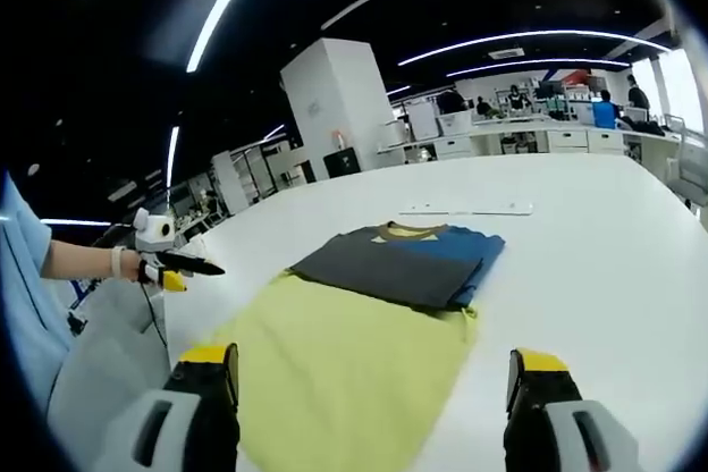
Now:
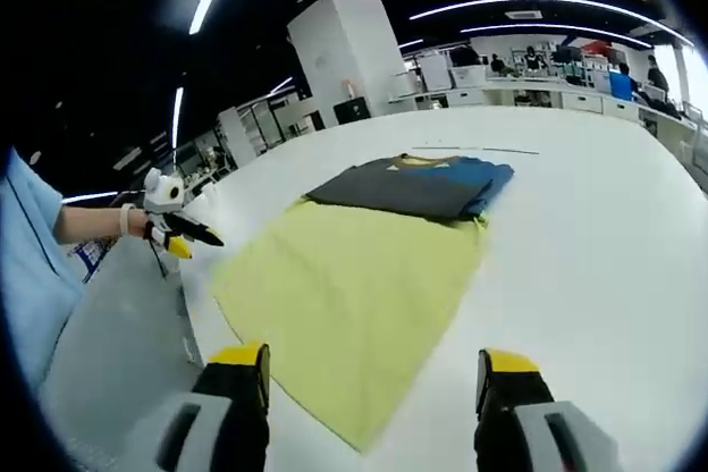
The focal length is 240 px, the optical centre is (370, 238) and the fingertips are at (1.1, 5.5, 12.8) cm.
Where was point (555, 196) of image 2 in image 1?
[549, 270]
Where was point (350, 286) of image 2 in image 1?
[332, 385]
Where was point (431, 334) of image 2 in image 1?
[415, 443]
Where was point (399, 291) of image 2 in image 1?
[383, 394]
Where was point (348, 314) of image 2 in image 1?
[330, 420]
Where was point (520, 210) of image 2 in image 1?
[511, 293]
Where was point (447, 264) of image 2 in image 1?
[432, 365]
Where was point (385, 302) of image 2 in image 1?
[367, 406]
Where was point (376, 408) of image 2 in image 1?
out of view
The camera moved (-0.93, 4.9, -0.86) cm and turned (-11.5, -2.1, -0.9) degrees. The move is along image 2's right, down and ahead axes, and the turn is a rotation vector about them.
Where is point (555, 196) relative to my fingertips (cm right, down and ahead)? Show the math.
Match in image 1: (549, 270)
Lens distortion: too large to triangulate
Estimated depth ≈ 23.4 cm
Right of the camera ≈ 23.3 cm
Down from the camera ≈ -5.3 cm
Offset = (right, down, depth) - fingertips = (23.3, -5.3, 23.4) - (1.1, 5.5, 12.8) = (22.2, -10.8, 10.6) cm
If I closed now, would that point be between the fingertips? no
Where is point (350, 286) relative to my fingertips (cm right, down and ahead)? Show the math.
Match in image 1: (332, 385)
Lens distortion: too large to triangulate
Estimated depth ≈ 22.3 cm
Right of the camera ≈ -2.0 cm
Down from the camera ≈ 4.6 cm
Offset = (right, down, depth) - fingertips = (-2.0, 4.6, 22.3) - (1.1, 5.5, 12.8) = (-3.1, -0.9, 9.5) cm
If I closed now, would that point be between the fingertips? no
